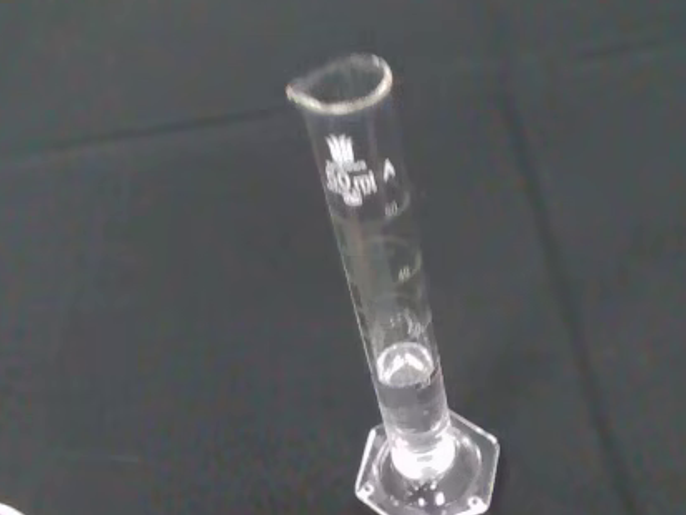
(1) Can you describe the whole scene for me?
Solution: A clear graduated cylinder with white markings and a hexagonal base stands on a dark, creased cloth-like surface. It is partly filled with a clear liquid. A small bit of something white peeks in at the bottom left corner.
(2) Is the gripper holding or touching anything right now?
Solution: No gripper is visible in the photo, and nothing is seen being held.
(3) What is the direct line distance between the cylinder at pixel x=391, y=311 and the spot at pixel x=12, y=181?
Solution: 37.0 centimeters.
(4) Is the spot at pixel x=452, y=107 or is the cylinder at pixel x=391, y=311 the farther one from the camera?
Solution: The spot at pixel x=452, y=107.
